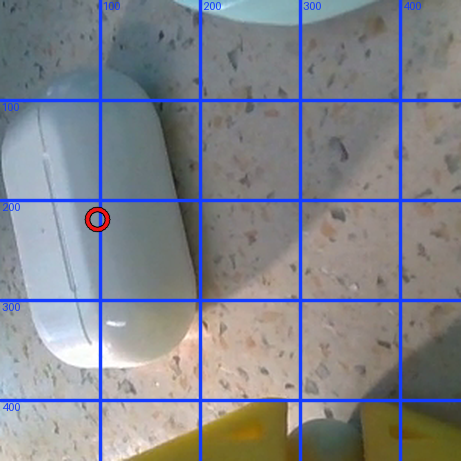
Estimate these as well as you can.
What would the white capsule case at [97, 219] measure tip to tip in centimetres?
5.6 cm

